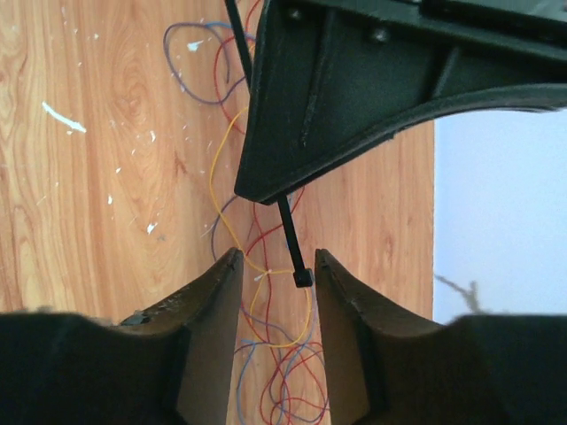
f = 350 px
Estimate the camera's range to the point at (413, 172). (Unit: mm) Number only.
599
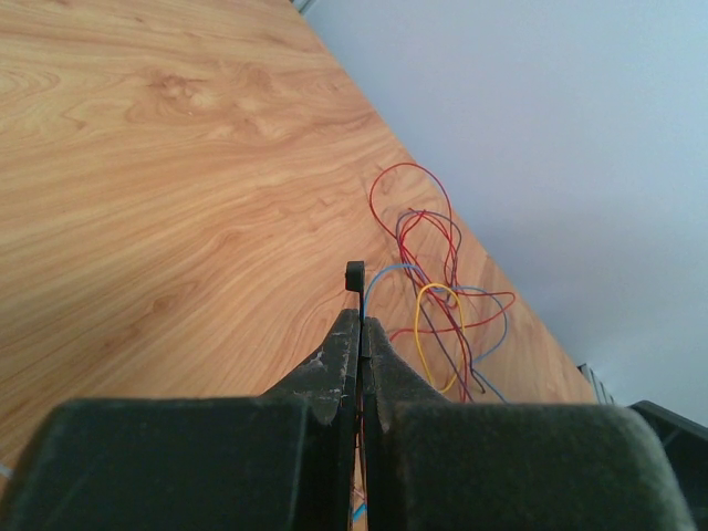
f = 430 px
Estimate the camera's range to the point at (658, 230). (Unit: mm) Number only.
599
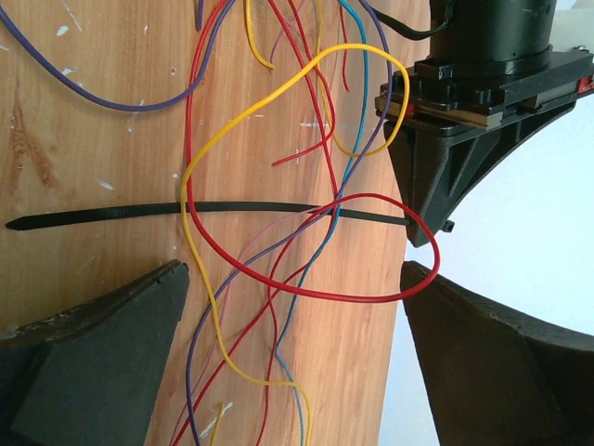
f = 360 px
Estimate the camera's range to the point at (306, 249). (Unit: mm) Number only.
257
